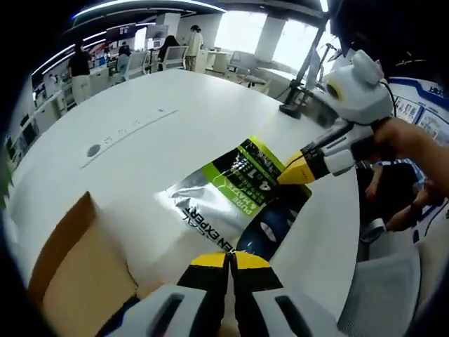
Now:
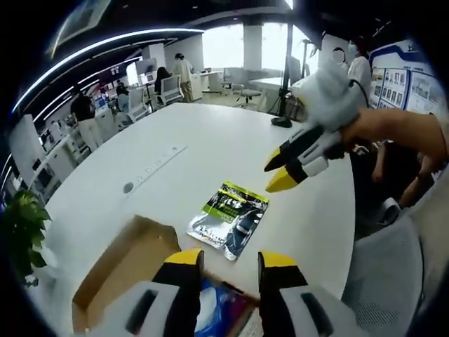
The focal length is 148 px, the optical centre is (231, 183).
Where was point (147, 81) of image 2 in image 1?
[153, 46]
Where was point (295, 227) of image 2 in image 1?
[300, 242]
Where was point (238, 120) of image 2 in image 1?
[243, 97]
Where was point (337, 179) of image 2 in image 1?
[344, 189]
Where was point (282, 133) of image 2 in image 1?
[289, 121]
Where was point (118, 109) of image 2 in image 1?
[116, 70]
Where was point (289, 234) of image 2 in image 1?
[293, 250]
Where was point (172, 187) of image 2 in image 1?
[144, 156]
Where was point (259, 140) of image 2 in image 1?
[265, 123]
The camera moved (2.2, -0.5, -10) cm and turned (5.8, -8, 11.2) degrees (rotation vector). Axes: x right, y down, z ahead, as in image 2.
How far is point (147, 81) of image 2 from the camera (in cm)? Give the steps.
Match in image 1: (153, 46)
Lens distortion: too large to triangulate
Depth by eye ≈ 233.6 cm
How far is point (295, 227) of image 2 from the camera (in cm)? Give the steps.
Match in image 1: (300, 242)
Lens distortion: too large to triangulate
Depth by eye ≈ 27.8 cm
